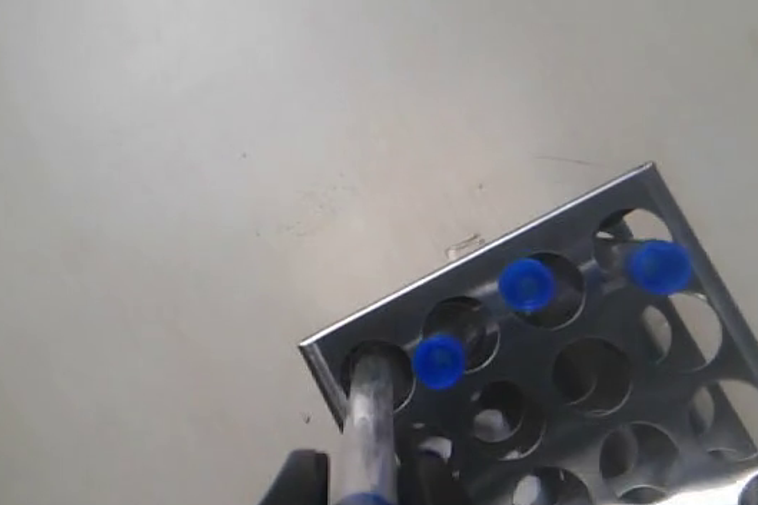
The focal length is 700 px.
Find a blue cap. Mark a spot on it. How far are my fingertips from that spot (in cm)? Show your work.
Where the fingertips would meet: at (365, 501), depth ≈ 12.0 cm
Blue cap: at (658, 265), depth ≈ 15.6 cm
Forward = object depth - fingertip depth = 15.6 - 12.0 = 3.6 cm
Right of the fingertips ≈ 6.4 cm
Down from the fingertips ≈ -4.3 cm
Distance = sqrt(forward^2 + right^2 + down^2) = sqrt(3.6^2 + 6.4^2 + (-4.3)^2) = 8.5 cm
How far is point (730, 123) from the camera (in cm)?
27.6
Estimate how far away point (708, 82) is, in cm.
27.8
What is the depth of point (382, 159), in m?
0.28
